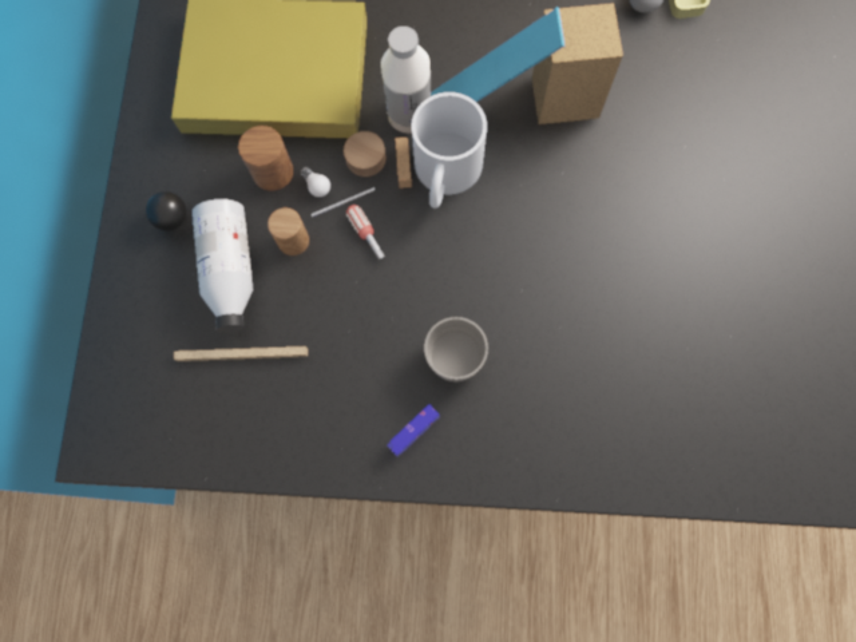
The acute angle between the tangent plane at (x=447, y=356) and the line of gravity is 90 degrees.
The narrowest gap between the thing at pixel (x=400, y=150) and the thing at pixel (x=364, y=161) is 14 millimeters.
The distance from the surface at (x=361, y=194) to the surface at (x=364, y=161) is 39 millimeters.
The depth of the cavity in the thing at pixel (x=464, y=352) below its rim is 42 millimeters.
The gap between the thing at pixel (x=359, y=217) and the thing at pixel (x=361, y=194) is 11 millimeters.
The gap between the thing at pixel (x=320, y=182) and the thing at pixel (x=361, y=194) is 14 millimeters.
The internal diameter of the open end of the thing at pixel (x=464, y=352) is 63 millimeters.
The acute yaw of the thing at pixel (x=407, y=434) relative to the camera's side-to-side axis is 44 degrees.
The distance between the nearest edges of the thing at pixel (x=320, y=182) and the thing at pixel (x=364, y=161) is 31 millimeters.
